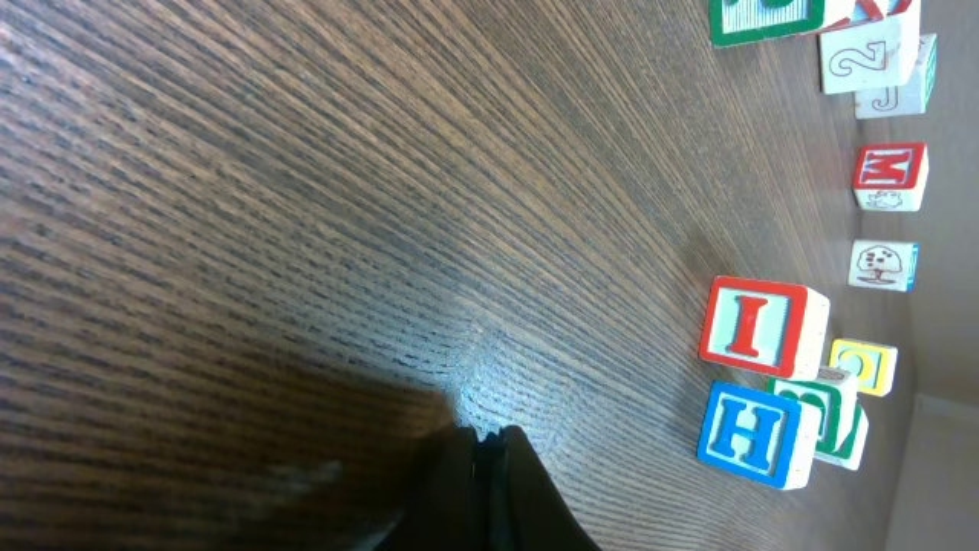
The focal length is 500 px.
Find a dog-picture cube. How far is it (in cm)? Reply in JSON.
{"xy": [881, 259], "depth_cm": 29.4}
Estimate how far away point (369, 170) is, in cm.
7.7
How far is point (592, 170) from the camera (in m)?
0.12
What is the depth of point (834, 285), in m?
0.29
